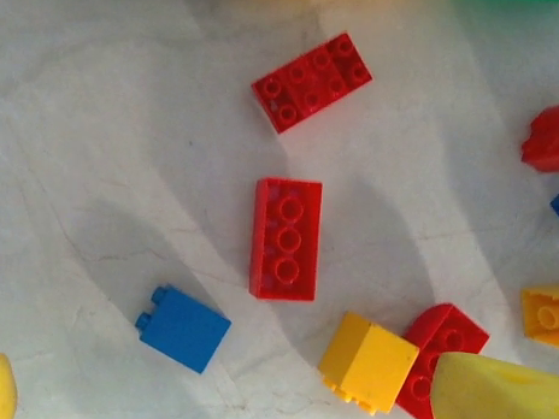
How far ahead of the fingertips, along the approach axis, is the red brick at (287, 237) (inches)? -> about 5.9 in
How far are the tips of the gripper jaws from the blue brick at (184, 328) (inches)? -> about 6.2 in
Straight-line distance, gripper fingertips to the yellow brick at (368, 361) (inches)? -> about 7.0 in
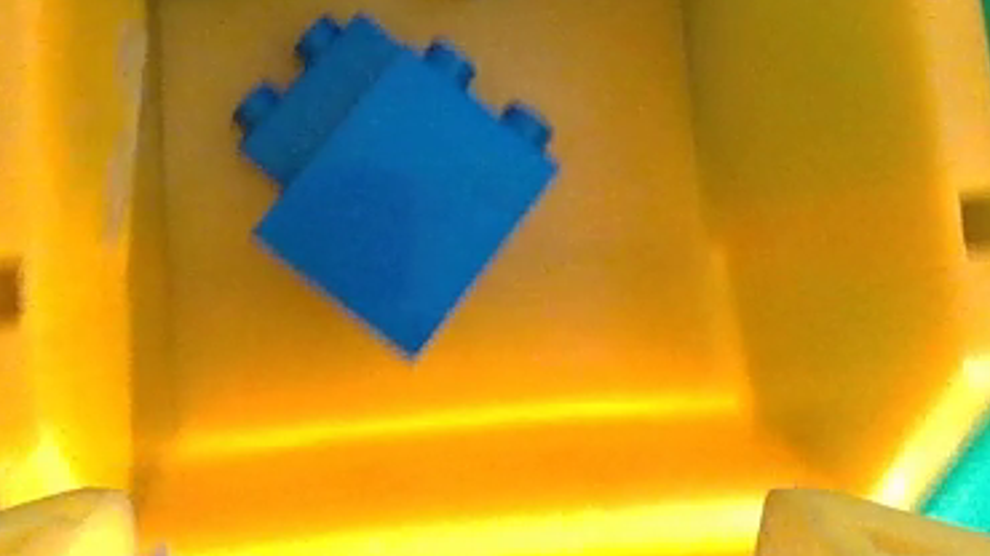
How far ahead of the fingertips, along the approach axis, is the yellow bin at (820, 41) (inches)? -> about 2.8 in
